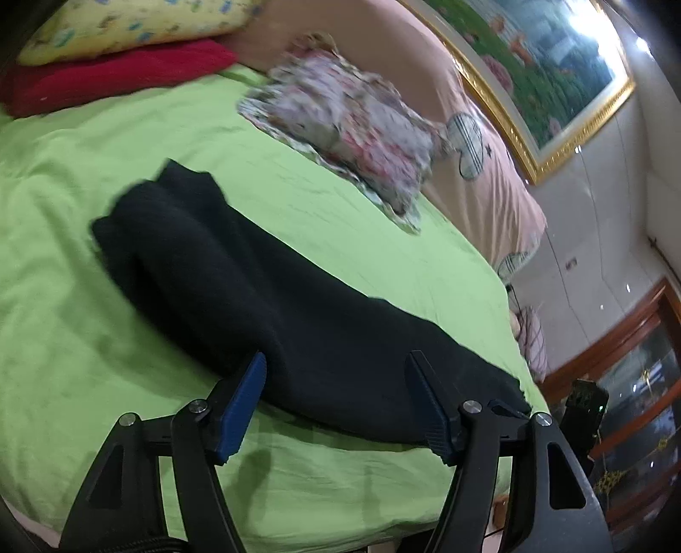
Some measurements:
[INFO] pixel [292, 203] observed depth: 34.3 centimeters
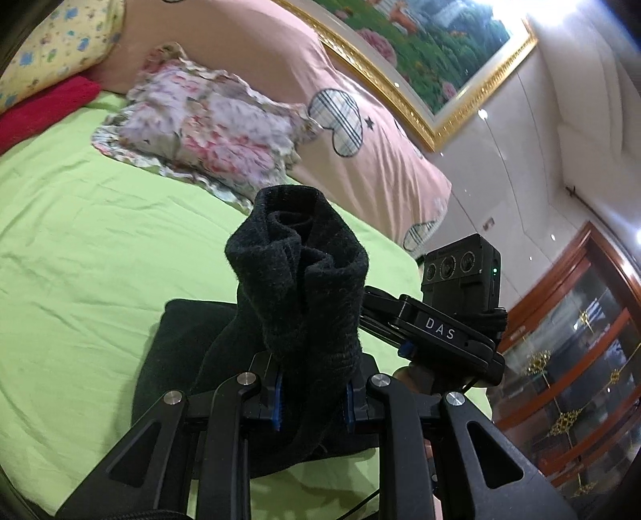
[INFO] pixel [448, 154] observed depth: 101.5 centimeters
